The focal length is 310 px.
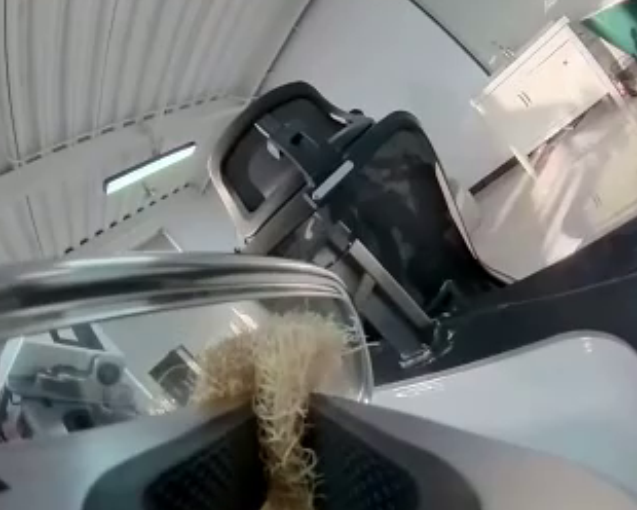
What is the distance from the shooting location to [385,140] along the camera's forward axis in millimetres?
563

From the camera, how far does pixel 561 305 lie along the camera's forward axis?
236 millimetres

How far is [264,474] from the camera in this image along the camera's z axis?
97 mm

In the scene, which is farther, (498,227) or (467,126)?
(467,126)

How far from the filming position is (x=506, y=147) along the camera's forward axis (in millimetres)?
2660

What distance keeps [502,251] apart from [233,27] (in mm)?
3007

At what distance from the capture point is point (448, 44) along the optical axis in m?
2.439

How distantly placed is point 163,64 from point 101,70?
0.606 meters

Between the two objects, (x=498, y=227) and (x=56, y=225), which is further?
(x=56, y=225)

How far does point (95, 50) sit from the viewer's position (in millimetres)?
1565

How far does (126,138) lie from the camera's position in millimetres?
2434

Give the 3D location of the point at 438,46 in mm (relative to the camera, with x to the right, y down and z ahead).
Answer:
(1160, -1942, 2488)

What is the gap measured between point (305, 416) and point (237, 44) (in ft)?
11.595

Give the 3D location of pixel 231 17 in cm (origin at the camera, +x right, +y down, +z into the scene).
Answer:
(-77.0, -217.2, 232.3)

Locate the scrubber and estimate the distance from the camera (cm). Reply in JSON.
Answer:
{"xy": [268, 445], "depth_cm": 9.6}

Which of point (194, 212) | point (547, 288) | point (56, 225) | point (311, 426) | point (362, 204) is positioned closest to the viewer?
point (311, 426)

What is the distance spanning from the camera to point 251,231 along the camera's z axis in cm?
53.4

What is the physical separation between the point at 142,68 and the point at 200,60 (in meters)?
0.660
